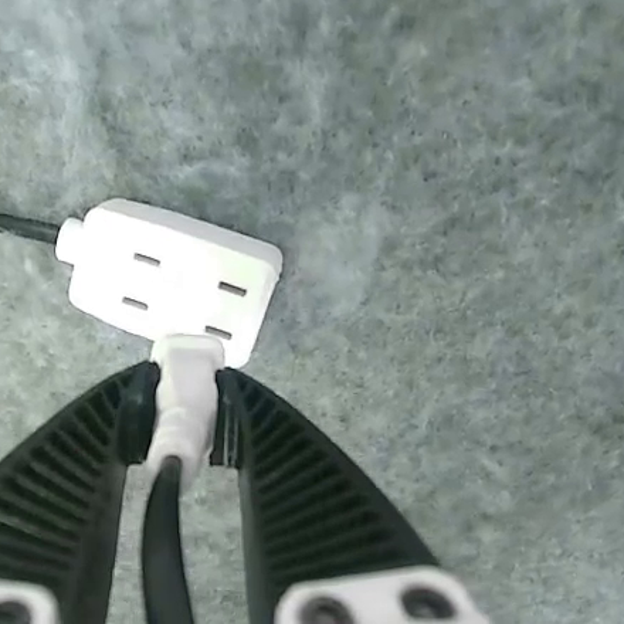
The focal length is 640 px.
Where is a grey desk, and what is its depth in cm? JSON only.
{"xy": [471, 158], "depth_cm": 16.3}
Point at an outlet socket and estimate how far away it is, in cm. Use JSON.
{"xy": [172, 280], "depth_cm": 15.6}
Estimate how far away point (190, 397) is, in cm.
11.6
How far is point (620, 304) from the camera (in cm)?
17.0
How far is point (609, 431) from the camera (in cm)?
18.1
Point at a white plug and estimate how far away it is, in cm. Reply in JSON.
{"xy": [186, 379], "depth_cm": 12.1}
